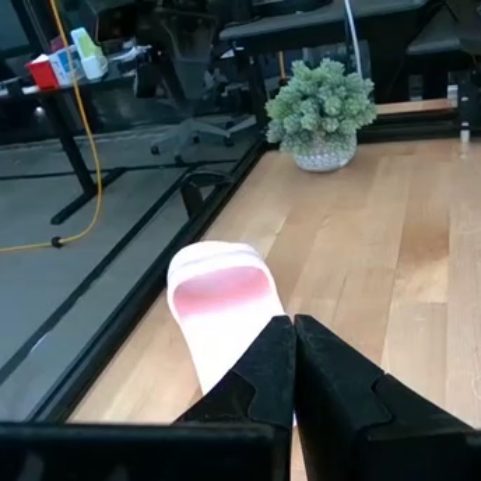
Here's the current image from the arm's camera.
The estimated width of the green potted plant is 5 inches.
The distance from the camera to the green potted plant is 23 inches.
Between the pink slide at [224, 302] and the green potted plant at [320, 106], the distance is 12 inches.
